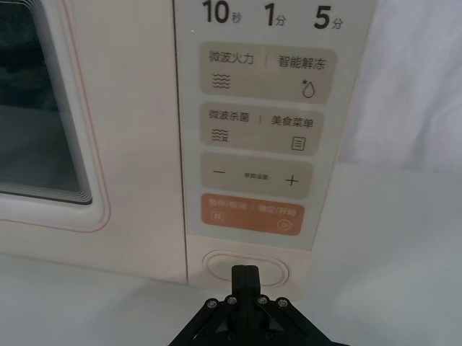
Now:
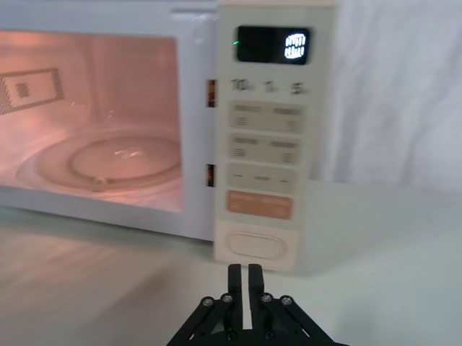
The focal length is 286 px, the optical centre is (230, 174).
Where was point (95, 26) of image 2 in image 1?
out of view
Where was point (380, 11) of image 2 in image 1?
out of view
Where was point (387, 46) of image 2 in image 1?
out of view
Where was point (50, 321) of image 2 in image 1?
out of view
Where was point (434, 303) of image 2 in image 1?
out of view
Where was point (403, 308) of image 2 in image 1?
out of view
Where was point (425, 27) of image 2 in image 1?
out of view
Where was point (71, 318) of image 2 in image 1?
out of view
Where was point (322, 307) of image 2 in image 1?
out of view
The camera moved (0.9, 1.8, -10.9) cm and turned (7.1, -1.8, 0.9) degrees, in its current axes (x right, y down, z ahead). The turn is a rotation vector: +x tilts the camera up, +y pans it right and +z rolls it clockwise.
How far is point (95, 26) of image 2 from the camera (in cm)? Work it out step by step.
Match in image 1: out of view, so can't triangulate
Depth by eye ≈ 22.6 cm
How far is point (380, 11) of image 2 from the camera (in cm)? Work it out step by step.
Match in image 1: out of view, so can't triangulate
Depth by eye ≈ 46.5 cm
